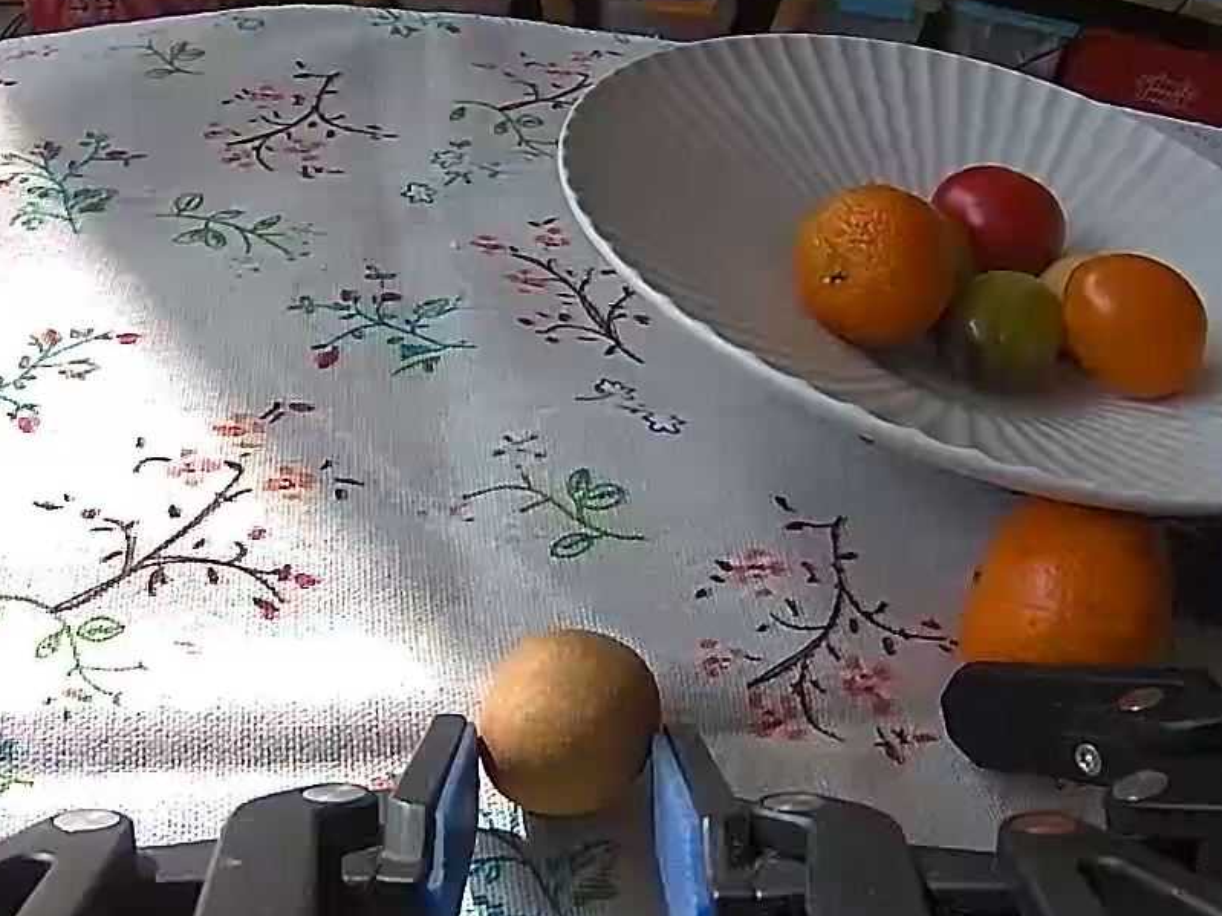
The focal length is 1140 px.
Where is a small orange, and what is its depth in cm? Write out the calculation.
Pixel: (872, 256)
Edge pixels: (800, 227), (949, 301)
Size in the image = √((949 - 800)² + (301 - 227)²) = 166 px
True size ≈ 3.7 cm
Depth = focal length × true size / size in the image = 1140 × 3.7 / 166 = 25.4 cm
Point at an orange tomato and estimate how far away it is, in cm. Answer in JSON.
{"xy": [1135, 326], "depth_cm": 23.0}
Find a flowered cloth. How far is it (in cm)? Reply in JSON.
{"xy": [141, 436], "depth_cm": 21.8}
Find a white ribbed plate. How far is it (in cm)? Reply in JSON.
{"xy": [693, 159], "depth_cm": 27.6}
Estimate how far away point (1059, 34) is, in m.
1.17
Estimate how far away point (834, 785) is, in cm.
17.6
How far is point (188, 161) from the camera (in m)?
0.30
